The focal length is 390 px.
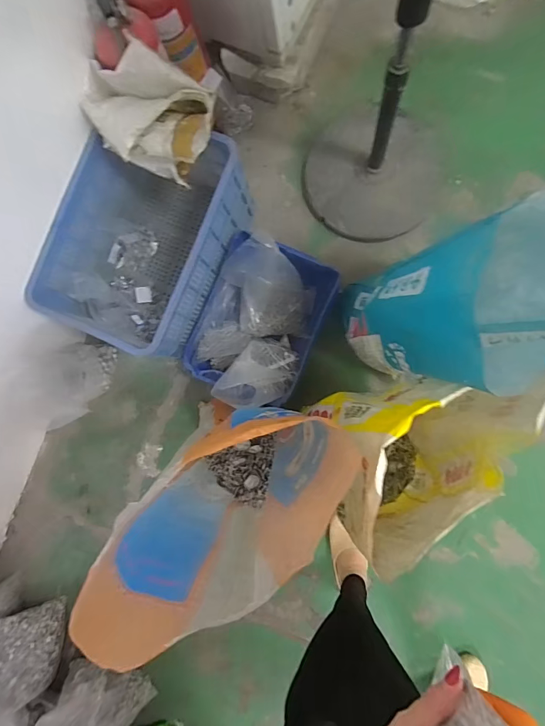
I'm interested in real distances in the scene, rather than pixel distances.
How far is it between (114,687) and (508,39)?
2069 mm

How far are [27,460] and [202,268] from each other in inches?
30.17

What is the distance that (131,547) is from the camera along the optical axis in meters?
0.588

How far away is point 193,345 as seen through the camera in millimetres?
1024

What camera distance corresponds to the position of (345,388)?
1.133 meters

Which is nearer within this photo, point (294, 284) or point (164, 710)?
point (294, 284)

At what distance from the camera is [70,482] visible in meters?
1.131

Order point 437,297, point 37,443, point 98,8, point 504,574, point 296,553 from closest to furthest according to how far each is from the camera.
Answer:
point 296,553 < point 437,297 < point 98,8 < point 504,574 < point 37,443

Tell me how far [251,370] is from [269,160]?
65.8 centimetres

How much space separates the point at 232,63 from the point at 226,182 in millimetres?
510

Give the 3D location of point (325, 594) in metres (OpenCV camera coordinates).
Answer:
(0.143, 0.633, 1.051)

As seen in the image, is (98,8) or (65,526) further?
(65,526)

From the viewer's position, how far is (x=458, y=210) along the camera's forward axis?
42.43 inches

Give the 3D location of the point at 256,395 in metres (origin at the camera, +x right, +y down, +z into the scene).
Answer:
(-0.037, 0.077, 0.907)

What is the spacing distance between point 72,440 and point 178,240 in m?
0.659

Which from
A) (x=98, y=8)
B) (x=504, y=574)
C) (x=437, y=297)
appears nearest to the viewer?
(x=437, y=297)

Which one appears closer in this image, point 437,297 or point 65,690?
point 437,297

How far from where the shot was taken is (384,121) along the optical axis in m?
0.874

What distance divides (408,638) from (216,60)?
1658mm

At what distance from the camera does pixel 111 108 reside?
799 mm

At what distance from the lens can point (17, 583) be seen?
1.123m

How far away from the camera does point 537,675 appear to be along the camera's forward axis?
995 mm

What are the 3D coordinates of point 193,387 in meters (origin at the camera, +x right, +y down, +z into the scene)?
(-0.229, 0.072, 1.115)
